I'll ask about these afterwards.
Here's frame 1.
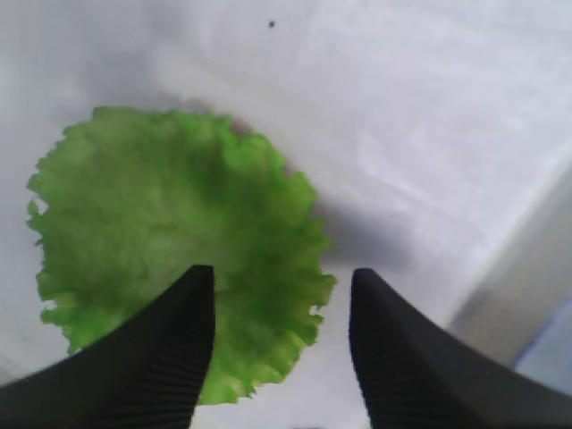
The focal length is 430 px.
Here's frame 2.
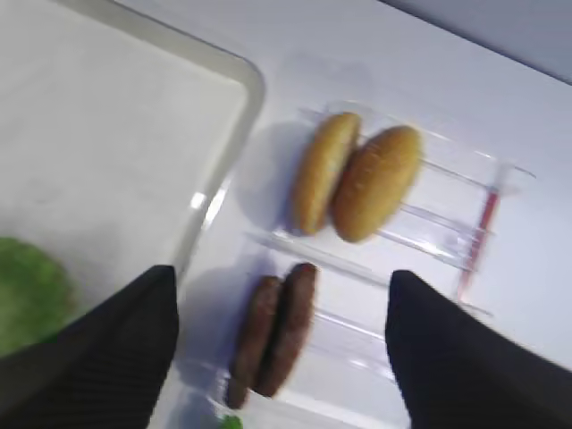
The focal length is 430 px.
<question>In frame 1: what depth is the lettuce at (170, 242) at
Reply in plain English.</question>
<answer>I'd estimate 0.143 m.</answer>
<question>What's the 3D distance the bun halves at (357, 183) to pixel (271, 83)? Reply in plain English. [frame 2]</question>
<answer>Close to 0.133 m.</answer>
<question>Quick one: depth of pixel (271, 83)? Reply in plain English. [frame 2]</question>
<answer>Maybe 0.378 m.</answer>
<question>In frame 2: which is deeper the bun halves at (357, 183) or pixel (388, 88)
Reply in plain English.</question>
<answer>That would be pixel (388, 88).</answer>
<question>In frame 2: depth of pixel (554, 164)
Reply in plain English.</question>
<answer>Approximately 0.406 m.</answer>
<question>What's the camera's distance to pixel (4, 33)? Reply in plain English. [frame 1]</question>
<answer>Approximately 0.168 m.</answer>
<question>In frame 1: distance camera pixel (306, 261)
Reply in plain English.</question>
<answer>Its depth is about 0.146 m.</answer>
